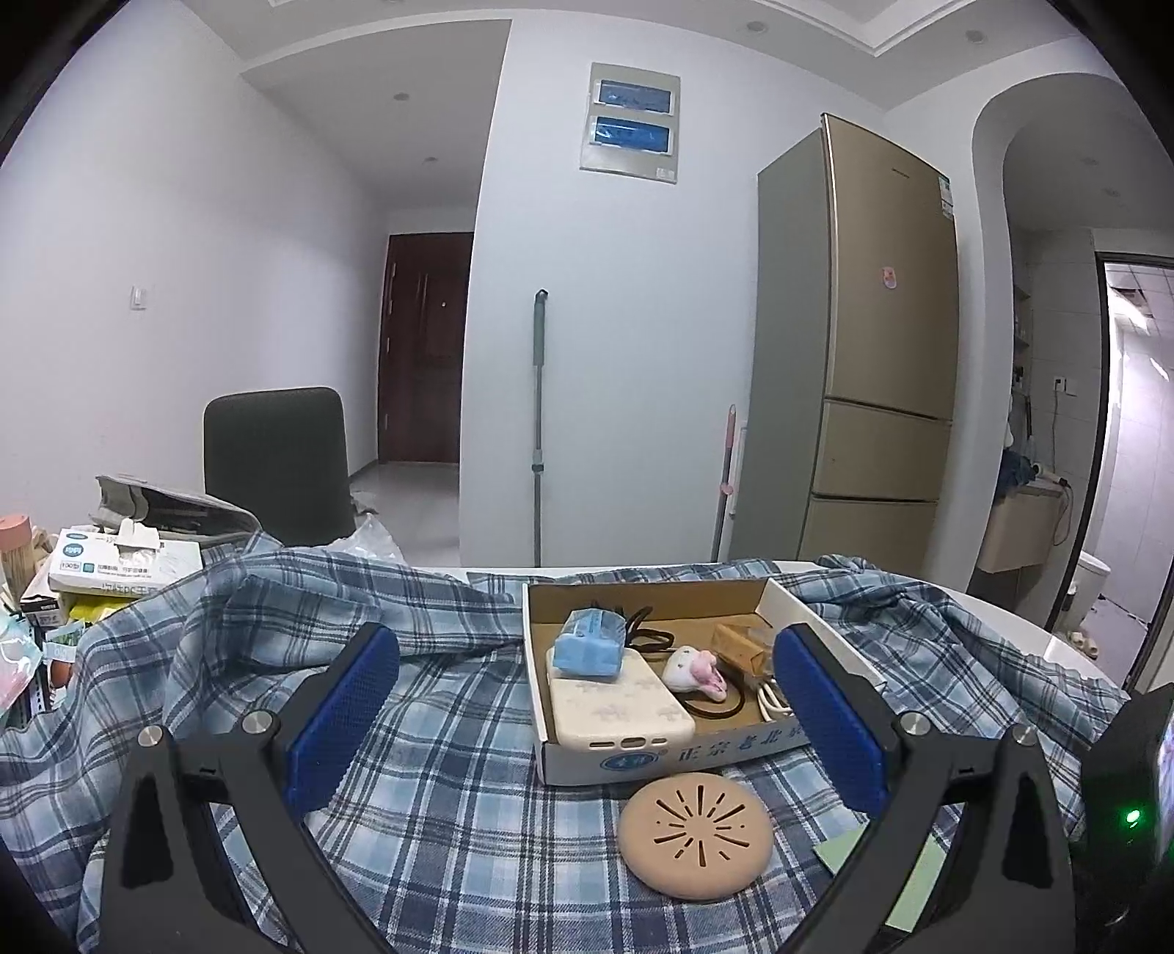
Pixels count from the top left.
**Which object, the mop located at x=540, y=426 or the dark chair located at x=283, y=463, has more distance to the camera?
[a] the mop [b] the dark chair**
a

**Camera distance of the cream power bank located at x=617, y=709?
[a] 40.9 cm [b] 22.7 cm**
b

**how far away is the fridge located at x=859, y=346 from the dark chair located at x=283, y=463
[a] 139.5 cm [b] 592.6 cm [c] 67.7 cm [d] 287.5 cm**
a

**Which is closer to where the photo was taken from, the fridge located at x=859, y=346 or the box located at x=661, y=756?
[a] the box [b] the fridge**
a

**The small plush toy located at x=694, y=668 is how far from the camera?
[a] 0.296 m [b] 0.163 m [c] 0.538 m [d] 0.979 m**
a

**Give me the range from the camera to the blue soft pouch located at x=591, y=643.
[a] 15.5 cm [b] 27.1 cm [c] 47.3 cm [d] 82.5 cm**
b

